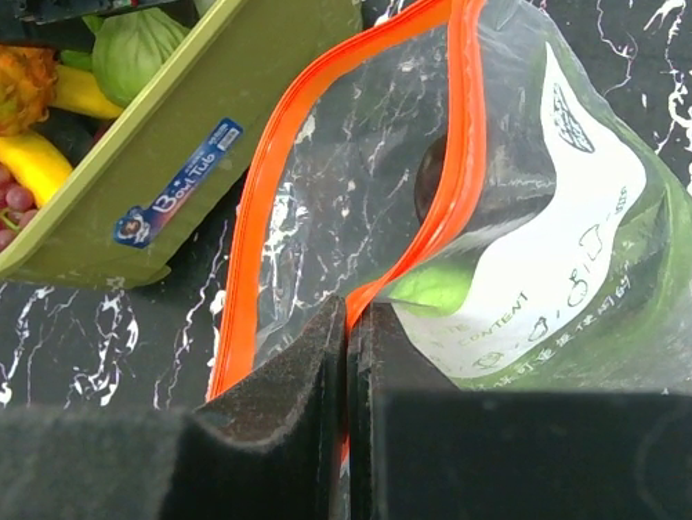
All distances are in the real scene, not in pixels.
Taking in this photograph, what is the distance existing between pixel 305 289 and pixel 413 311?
0.207 ft

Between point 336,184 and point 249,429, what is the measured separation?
0.149 meters

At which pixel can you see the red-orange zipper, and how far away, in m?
(464, 108), 0.150 m

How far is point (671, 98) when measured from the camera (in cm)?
40.4

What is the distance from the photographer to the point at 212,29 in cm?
35.3

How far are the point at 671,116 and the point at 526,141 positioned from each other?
0.309 m

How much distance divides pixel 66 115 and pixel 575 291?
1.447 feet

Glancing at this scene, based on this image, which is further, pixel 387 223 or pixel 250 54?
pixel 250 54

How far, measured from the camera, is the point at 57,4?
374 mm

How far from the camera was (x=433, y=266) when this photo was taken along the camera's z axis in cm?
14.8

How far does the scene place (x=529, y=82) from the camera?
16.5 cm

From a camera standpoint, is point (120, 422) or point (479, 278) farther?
point (479, 278)

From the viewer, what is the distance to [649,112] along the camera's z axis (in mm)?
408

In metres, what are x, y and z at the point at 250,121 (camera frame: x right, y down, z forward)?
(-0.070, -0.104, 0.449)

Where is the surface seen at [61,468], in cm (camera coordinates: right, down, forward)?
(-1.5, 1.1, 3.3)

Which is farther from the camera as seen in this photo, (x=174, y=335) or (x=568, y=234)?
(x=174, y=335)

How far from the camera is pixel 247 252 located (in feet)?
0.706

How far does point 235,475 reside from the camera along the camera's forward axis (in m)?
0.049
